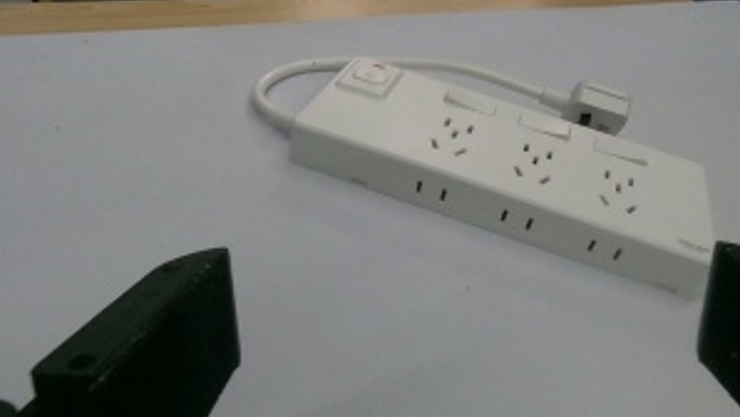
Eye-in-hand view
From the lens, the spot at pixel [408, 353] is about 20.8 centimeters away.
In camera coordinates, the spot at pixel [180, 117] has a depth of 30.7 centimeters.
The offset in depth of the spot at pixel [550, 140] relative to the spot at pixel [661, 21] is -23.8 centimeters.
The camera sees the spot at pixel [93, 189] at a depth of 25.8 centimeters.
